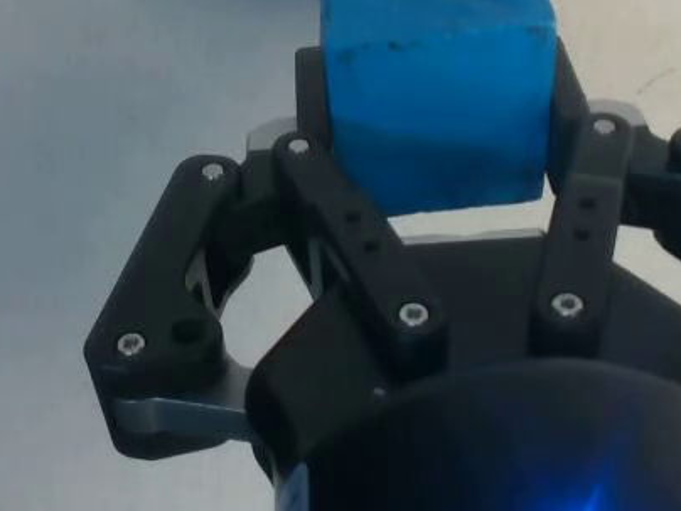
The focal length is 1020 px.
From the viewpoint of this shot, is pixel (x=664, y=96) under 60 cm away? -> Yep
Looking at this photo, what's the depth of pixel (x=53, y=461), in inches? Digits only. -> 19.5
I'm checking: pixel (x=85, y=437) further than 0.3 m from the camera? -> Yep
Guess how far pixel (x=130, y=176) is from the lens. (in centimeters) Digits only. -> 37.5
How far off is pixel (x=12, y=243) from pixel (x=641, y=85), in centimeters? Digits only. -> 24.0
